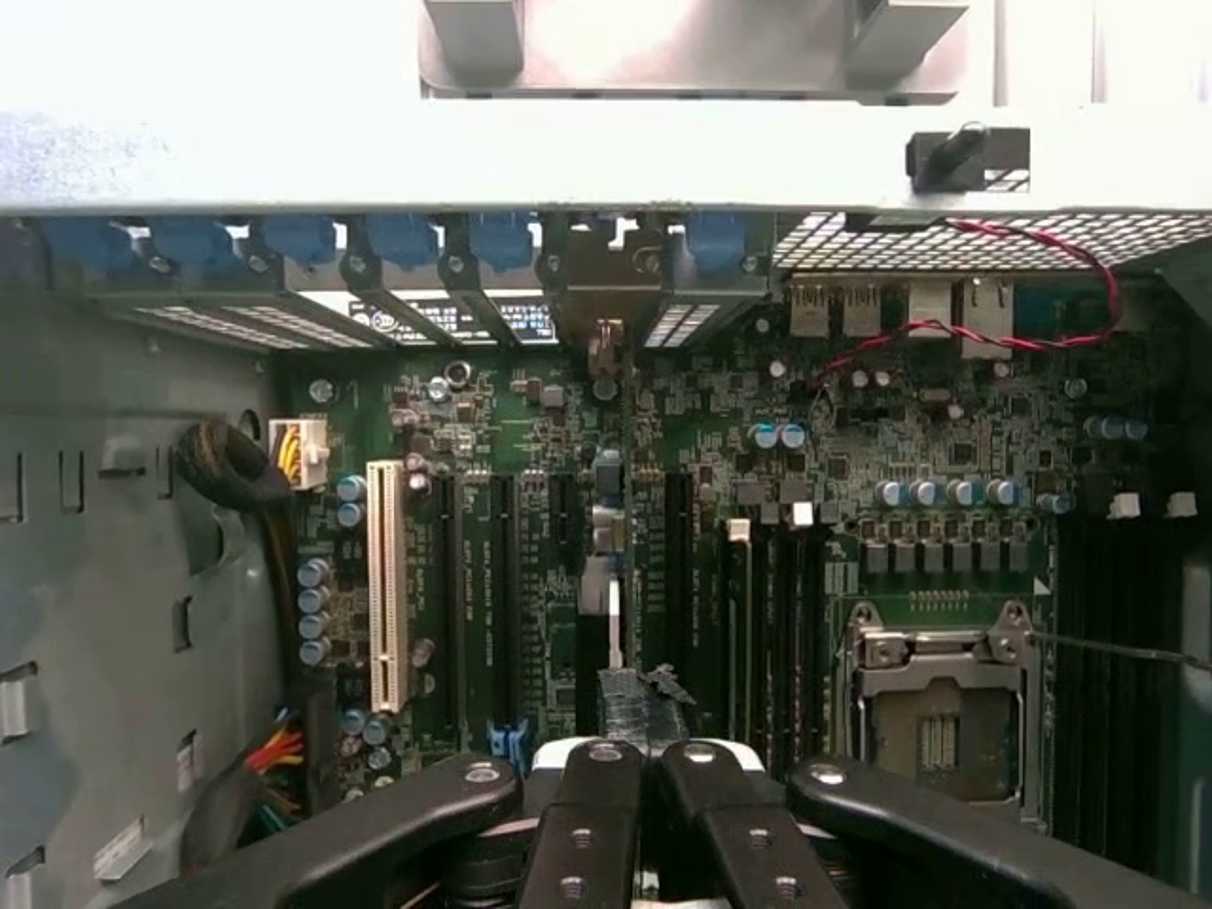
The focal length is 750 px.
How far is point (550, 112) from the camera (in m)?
0.11
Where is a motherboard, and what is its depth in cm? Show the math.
Position in the image: (771, 521)
Edge pixels: (300, 544), (1055, 556)
Apparent size = sqrt((1055 - 300)**2 + (556 - 544)**2) = 755 px
Actual size ~ 27.3 cm
Depth = focal length * actual size / apparent size = 750 * 27.3 / 755 = 27.1 cm
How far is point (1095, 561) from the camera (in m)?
0.27
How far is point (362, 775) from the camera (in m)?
0.27
